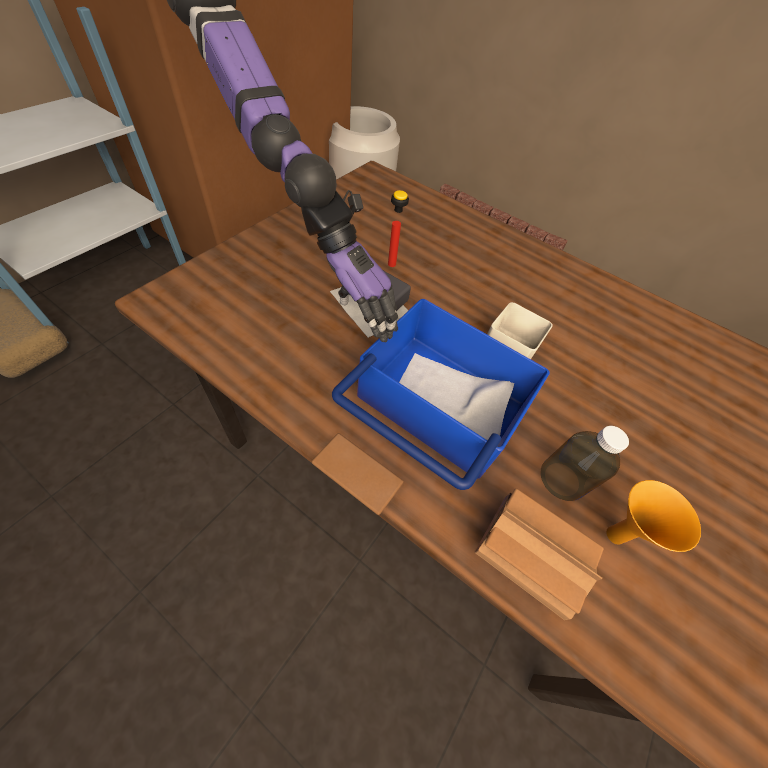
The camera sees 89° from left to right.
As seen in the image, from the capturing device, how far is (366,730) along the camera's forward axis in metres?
1.110

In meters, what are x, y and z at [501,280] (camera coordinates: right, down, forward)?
(0.329, -0.290, 1.092)

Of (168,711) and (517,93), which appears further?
(517,93)

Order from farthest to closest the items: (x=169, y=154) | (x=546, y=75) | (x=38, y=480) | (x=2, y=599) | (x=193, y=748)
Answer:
(x=546, y=75) → (x=169, y=154) → (x=38, y=480) → (x=2, y=599) → (x=193, y=748)

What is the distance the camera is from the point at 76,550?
1293 millimetres

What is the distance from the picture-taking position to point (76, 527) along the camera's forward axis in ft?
4.373

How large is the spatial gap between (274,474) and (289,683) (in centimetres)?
65.9

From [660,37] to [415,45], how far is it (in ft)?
4.038

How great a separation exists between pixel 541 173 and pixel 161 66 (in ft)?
6.250

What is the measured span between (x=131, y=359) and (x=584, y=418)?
71.37 inches

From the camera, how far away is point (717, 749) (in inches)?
21.58

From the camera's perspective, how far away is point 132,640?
3.848ft

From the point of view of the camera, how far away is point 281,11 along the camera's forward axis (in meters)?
1.519

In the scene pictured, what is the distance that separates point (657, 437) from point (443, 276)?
638 mm

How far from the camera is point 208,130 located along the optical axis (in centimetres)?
153.9

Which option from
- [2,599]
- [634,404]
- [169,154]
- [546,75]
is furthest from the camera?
[546,75]

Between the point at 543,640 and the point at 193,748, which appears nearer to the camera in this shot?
the point at 543,640

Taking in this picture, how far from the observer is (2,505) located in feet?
4.425

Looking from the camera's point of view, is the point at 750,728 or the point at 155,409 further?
the point at 155,409

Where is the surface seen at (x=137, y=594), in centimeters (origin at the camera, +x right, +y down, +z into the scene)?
(-78.5, 67.0, 124.0)

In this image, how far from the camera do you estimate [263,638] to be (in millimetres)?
1208

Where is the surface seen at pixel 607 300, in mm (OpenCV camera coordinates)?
(625, -233, 1089)

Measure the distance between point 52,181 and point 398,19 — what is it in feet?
6.551
